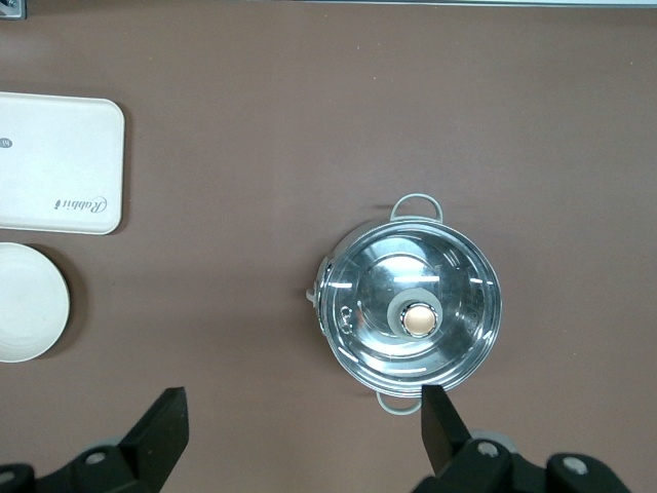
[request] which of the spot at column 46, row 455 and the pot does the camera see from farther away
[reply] That's the spot at column 46, row 455.
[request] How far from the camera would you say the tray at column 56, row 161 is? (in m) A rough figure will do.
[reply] Roughly 0.65 meters.
